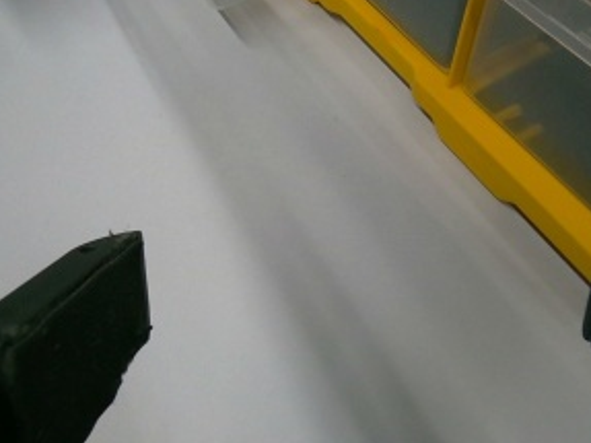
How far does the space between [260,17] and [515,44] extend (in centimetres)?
18.3

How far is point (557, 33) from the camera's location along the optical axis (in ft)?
0.468

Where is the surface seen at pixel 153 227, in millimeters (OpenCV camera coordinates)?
(-72, 3, 233)

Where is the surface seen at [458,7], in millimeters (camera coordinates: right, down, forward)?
(74, -98, 197)

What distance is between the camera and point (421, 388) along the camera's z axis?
7.20 inches

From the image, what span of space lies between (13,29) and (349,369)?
327 mm

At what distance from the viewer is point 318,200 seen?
231mm

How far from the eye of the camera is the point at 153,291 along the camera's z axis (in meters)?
0.217

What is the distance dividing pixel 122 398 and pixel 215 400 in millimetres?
40

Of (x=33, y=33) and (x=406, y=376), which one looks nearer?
(x=406, y=376)

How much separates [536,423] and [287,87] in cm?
21.4

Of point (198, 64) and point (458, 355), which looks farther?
point (198, 64)

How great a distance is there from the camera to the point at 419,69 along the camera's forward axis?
23.7cm

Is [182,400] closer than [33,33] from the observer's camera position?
Yes

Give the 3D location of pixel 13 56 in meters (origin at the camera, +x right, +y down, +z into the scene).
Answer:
(-0.190, -0.112, 0.309)

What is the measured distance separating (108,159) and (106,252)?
0.195 m

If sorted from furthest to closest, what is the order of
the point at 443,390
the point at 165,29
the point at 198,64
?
the point at 165,29
the point at 198,64
the point at 443,390

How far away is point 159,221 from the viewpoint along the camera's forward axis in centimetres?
23.5

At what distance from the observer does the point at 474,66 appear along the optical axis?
0.209 m

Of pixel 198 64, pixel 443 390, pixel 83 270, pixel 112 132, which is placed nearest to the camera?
pixel 83 270

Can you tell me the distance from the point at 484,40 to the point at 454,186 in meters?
0.071

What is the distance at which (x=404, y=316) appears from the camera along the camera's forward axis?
0.649ft

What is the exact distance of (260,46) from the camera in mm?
291
